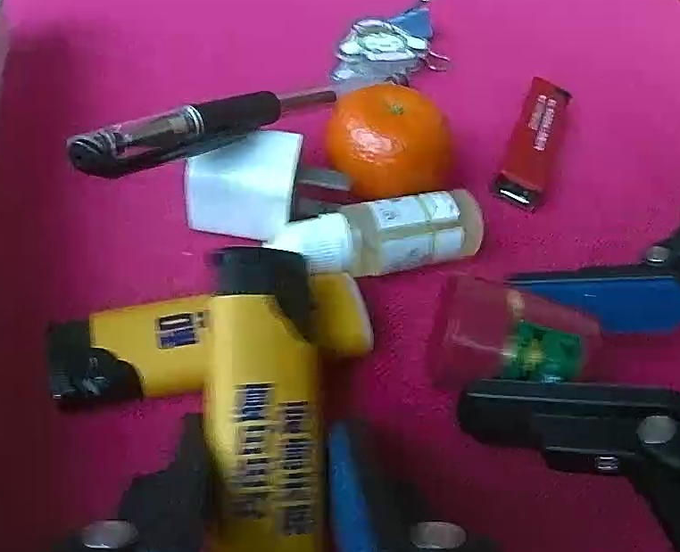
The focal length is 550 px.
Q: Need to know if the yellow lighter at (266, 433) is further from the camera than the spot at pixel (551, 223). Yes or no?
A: no
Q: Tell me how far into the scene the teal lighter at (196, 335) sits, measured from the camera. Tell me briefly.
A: I can't answer that: there isn't a teal lighter in the photo.
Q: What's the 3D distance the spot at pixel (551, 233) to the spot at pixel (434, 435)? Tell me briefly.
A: Going straight from the spot at pixel (551, 233) to the spot at pixel (434, 435) covers 9.0 cm.
